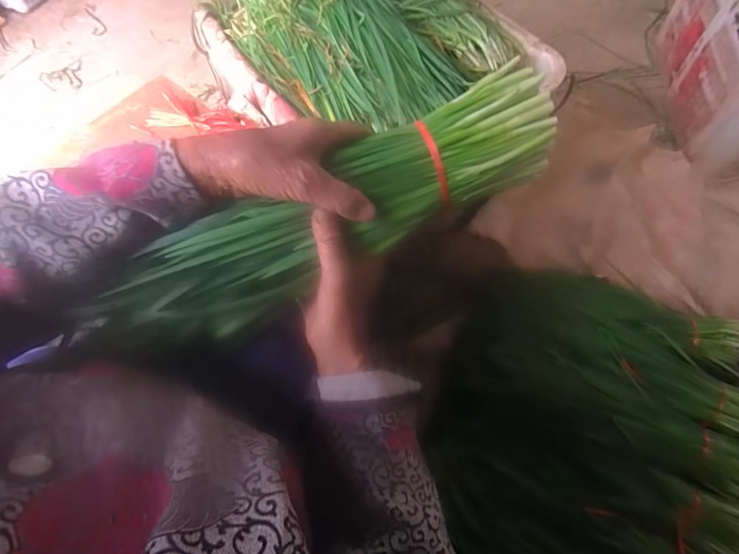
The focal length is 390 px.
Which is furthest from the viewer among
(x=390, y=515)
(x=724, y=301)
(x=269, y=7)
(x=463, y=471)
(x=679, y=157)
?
(x=679, y=157)

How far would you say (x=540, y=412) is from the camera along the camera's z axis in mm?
631

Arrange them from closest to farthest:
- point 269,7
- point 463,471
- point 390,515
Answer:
point 390,515 → point 463,471 → point 269,7

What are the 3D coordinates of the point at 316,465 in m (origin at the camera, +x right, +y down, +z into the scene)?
(-0.043, 0.152, 0.313)

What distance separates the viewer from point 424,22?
0.709m

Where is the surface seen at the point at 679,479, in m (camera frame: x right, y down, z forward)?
(0.473, 0.309, 0.580)

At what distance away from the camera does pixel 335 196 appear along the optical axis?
295mm

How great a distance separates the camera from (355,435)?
1.028 feet

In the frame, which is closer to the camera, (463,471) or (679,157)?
(463,471)

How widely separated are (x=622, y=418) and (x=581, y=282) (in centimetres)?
27.4

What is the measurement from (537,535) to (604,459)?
160mm

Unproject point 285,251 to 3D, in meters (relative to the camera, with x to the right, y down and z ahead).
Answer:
(-0.070, -0.021, 0.328)

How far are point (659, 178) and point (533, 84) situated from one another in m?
0.969

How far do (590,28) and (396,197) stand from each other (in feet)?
4.842

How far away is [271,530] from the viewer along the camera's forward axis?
180 mm

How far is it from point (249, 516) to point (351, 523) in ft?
0.446

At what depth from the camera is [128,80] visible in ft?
4.636

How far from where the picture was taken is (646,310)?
73.6 cm

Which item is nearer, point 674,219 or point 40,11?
point 674,219

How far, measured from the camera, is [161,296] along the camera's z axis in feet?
1.056

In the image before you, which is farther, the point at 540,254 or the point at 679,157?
the point at 679,157

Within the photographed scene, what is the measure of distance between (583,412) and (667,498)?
165 millimetres

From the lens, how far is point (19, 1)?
4.984 ft
